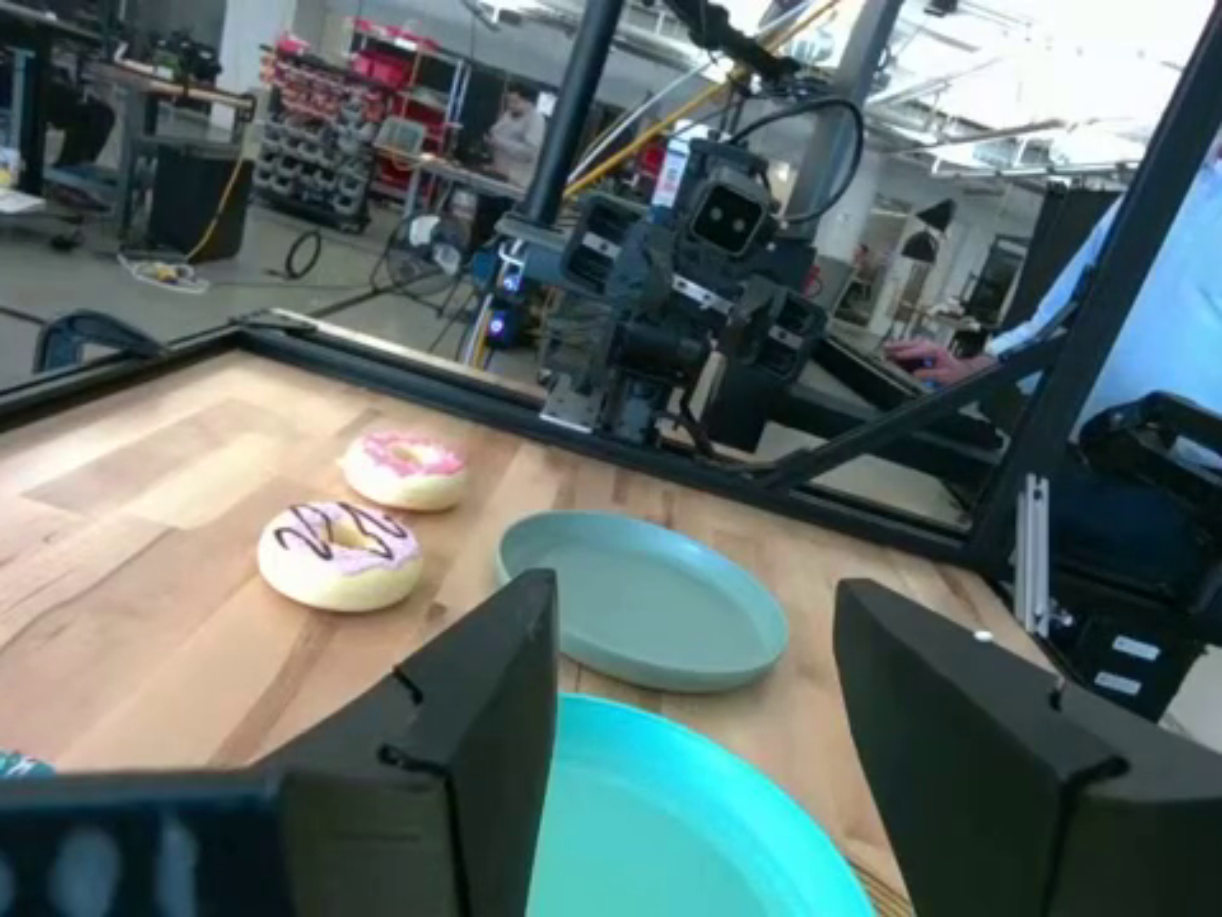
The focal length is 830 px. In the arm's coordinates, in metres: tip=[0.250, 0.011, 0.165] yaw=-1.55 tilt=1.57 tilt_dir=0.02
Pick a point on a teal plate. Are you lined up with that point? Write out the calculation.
Teal plate: pixel (673, 625)
Where the gripper would land if lowered straight down: below the image
Gap right in the image ≈ 0.071 m
Gap up in the image ≈ 0.339 m
Image right, in the arm's axes = (cos(yaw), sin(yaw)) = (cos(-1.55), sin(-1.55)) = (0.021, -1.000)
Image up, in the arm's axes = (-sin(yaw), cos(yaw)) = (1.000, 0.021)
Move = gap right * image right + gap up * image up = 0.071 * (0.021, -1.000) + 0.339 * (1.000, 0.021) = (0.340, -0.064) m
Goal = tip + move = (0.250, 0.011) + (0.340, -0.064) = (0.590, -0.053) m
Length of the move = sqrt(0.340^2 + (-0.064)^2) = 0.346 m
Lined up (within 0.02 m)? 0.346 >= 0.02, so no
